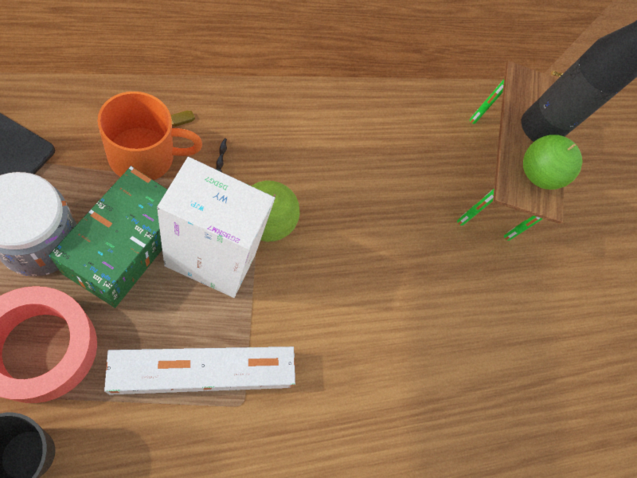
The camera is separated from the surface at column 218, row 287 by 618 mm.
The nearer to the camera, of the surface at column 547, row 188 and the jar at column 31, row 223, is the jar at column 31, row 223.
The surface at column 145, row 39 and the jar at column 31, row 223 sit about 626 mm from each other.
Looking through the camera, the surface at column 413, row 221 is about 735 mm away.
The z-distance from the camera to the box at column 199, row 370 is 558 mm.
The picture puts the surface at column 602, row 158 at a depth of 866 mm.
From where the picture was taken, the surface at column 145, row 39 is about 1014 mm away.
